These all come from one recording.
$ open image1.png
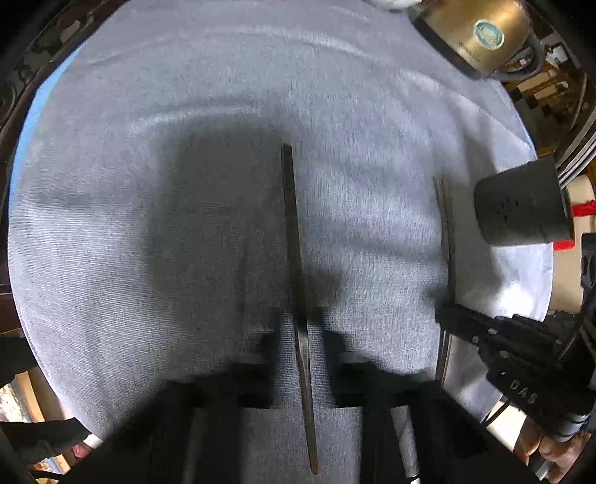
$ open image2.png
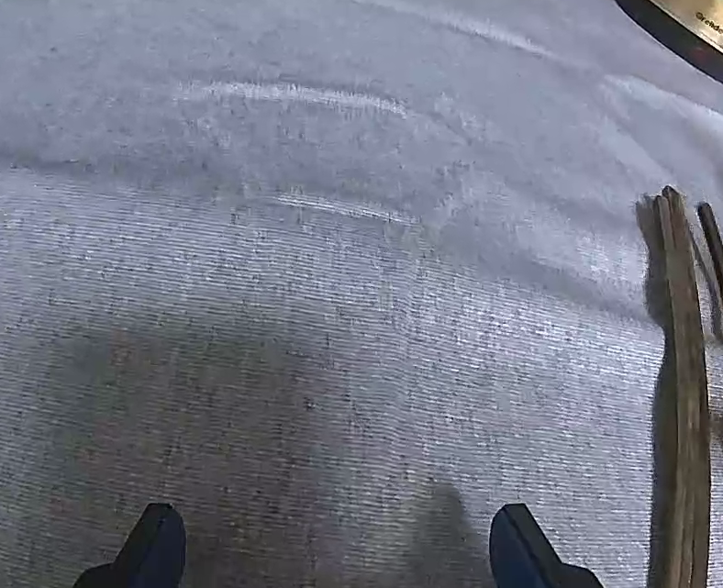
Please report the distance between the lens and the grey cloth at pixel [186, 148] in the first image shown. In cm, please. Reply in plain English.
The camera is 11.9cm from the grey cloth at pixel [186, 148] in the first image shown.
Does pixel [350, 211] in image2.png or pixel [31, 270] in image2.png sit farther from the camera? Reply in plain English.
The farther one is pixel [350, 211] in image2.png.
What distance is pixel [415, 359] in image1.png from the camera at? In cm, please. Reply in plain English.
Maybe 14.8cm.
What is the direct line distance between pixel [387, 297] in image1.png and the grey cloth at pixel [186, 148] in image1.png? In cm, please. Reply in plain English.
Roughly 16.2cm.
